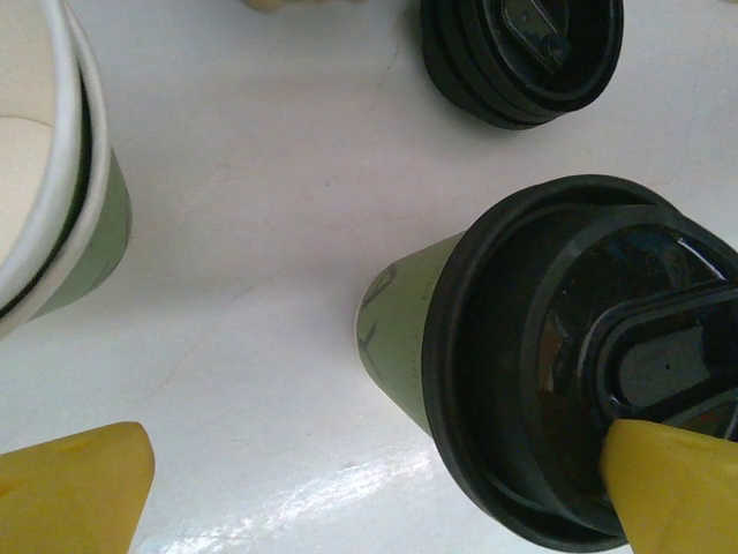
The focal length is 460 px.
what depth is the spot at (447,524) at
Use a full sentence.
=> The spot at (447,524) lies at roughly 0.213 metres from the camera.
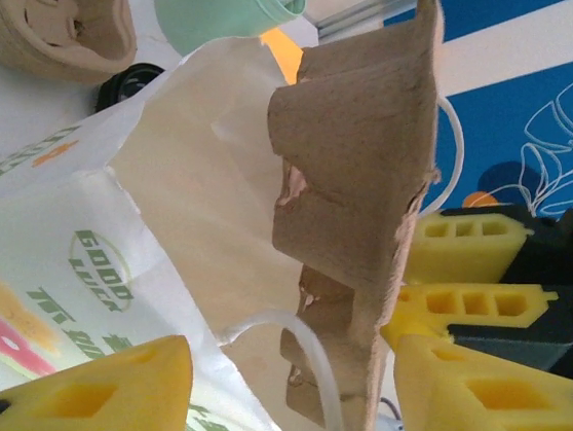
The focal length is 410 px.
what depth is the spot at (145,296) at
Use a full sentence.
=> The spot at (145,296) lies at roughly 0.129 metres from the camera.
